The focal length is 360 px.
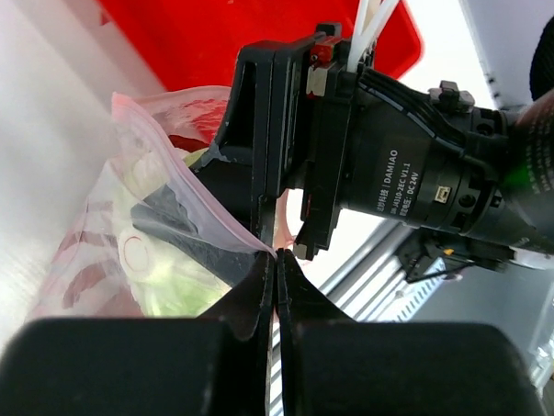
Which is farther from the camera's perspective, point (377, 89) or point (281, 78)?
point (377, 89)

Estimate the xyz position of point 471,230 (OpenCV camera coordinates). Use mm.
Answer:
(81, 10, 147)

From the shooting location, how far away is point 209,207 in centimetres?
14.6

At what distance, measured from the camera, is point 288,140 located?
12.4 centimetres

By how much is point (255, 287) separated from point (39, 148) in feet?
1.074

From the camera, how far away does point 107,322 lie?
0.112 ft

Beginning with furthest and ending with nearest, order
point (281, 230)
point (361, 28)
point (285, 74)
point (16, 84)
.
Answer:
point (16, 84) → point (281, 230) → point (361, 28) → point (285, 74)

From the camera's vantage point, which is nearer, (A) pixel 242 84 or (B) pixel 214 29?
(A) pixel 242 84

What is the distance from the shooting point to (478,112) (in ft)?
0.472

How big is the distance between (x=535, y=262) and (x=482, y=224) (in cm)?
37.3

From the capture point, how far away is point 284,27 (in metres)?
0.426

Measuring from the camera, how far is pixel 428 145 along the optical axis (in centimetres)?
13.8

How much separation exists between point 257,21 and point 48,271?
34.6 cm

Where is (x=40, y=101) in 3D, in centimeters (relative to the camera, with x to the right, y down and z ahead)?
(-21.7, -9.8, 32.9)

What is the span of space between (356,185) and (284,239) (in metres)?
0.040

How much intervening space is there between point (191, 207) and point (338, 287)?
0.388m

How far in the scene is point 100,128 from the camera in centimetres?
35.3

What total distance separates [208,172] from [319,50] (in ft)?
0.209

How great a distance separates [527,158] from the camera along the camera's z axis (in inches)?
4.23

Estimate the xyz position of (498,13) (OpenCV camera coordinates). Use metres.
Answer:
(0.375, -0.330, 0.595)

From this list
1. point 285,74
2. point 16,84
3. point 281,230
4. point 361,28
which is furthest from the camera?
point 16,84

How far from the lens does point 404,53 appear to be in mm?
435

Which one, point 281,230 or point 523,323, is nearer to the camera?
point 281,230
